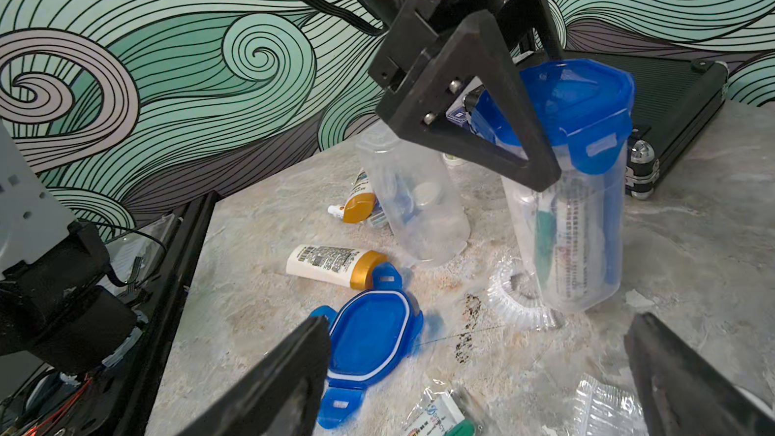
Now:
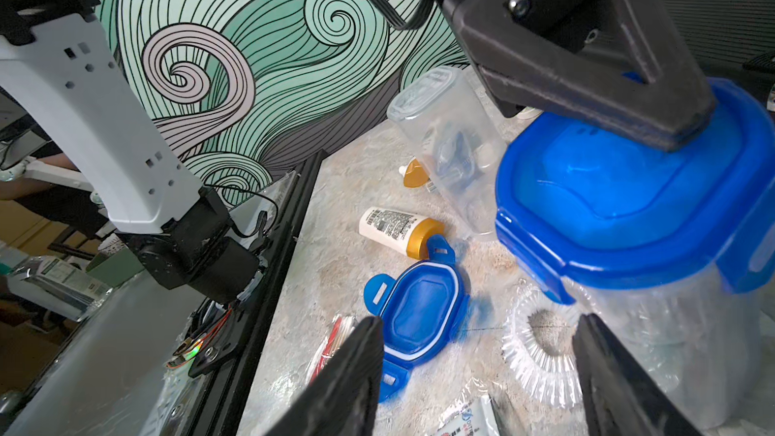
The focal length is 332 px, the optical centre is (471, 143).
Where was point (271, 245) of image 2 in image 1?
[149, 297]
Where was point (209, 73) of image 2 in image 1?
[75, 91]
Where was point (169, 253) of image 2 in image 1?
[10, 308]
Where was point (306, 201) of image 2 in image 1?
[196, 247]
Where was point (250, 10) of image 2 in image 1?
[155, 29]
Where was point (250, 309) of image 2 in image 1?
[124, 373]
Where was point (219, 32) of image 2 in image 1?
[104, 46]
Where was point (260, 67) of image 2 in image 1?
[151, 91]
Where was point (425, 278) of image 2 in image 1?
[372, 305]
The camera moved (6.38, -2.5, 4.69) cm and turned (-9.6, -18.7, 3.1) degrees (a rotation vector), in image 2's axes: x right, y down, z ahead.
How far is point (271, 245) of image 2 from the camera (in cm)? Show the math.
Same point in image 1: (149, 297)
Lens distortion: small, but non-square pixels can throw off triangulation
Depth by eye ≈ 49.2 cm
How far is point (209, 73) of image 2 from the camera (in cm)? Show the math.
Same point in image 1: (75, 91)
Lens distortion: small
Corrected for the turn = (75, 91) rotated by (9.6, 18.7, -3.1) degrees = (259, 67)
Disparity in x = 259 − 209 = 50 px
Pixels from centre = 259 − 471 = -212 px
Depth = (focal length × move right − pixels from centre × move ahead) ÷ disparity = (332 × 6.38 − (-212) × 4.69) ÷ 50 = (2118.16 − (-994.28)) ÷ 50 = 3112.44 ÷ 50 = 62.2 cm
